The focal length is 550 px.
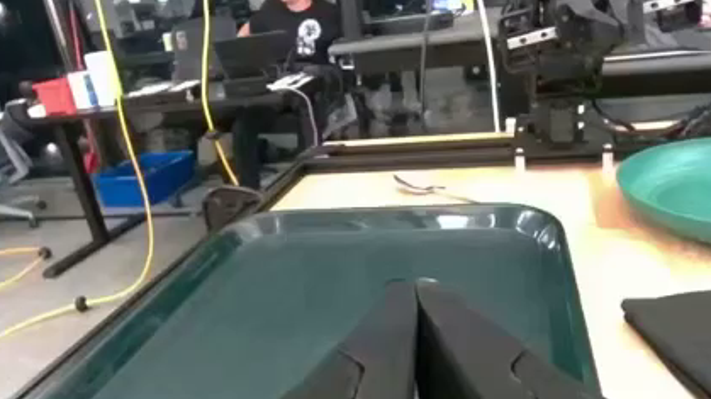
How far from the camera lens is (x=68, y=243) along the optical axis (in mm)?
3105

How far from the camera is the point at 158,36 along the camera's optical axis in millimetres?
3808

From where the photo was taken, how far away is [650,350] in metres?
0.344

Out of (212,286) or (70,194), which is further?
(70,194)

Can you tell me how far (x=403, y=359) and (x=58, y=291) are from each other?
2.871 metres

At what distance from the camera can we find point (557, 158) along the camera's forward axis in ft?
2.294

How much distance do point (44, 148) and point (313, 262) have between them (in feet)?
13.537

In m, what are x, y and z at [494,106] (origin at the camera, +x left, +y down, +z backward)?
(-0.244, -0.163, -0.962)

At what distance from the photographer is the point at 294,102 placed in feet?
6.821

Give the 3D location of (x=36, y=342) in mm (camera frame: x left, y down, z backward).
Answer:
(1242, 556, -2129)

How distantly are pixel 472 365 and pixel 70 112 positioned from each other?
8.506 feet

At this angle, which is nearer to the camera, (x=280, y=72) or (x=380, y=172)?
(x=380, y=172)

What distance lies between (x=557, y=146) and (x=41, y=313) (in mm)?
2371

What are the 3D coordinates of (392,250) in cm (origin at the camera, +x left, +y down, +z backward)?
(-3.6, 4.9, -53.2)

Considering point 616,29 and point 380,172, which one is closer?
point 616,29

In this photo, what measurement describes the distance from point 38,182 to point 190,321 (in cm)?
439.9

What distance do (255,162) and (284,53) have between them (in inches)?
26.10

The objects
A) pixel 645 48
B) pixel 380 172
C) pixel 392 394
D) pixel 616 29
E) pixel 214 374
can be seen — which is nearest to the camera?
pixel 392 394

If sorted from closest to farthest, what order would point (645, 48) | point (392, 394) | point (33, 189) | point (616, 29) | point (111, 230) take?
point (392, 394), point (616, 29), point (645, 48), point (111, 230), point (33, 189)

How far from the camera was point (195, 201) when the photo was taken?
335.8cm

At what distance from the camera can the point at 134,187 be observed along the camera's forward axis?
334.7 centimetres

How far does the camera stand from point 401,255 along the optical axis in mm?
518

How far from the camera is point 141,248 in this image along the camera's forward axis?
2.871 meters
